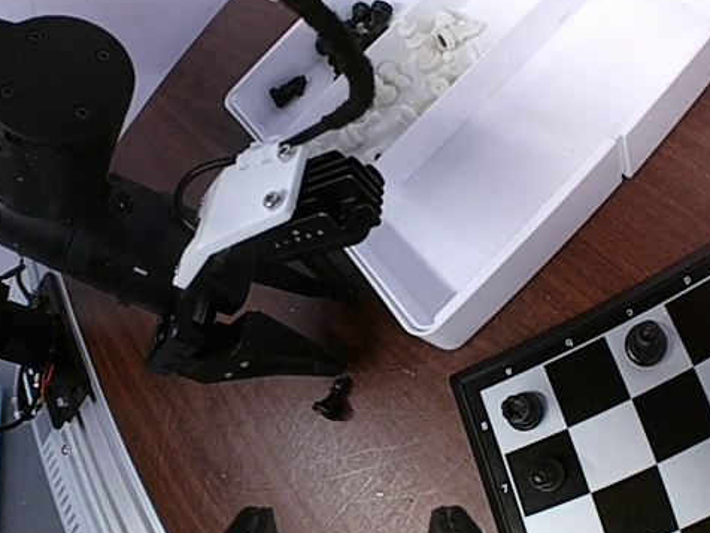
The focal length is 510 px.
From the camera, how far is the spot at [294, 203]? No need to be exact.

18 cm.

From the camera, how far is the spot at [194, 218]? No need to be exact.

23 cm.

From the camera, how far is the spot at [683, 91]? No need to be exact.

22 cm.

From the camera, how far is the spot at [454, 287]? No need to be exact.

27 cm.

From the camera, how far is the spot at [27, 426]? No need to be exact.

47 cm.

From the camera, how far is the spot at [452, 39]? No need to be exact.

32 cm.

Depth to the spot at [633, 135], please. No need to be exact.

21 cm.

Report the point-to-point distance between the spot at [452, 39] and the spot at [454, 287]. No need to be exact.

17 cm.

